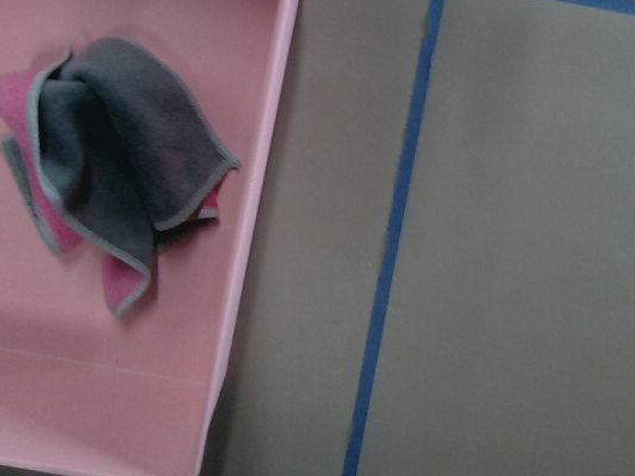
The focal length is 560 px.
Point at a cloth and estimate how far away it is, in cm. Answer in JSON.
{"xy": [118, 162], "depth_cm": 33.3}
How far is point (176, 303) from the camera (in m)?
0.381
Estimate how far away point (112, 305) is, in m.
0.358
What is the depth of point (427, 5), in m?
0.372
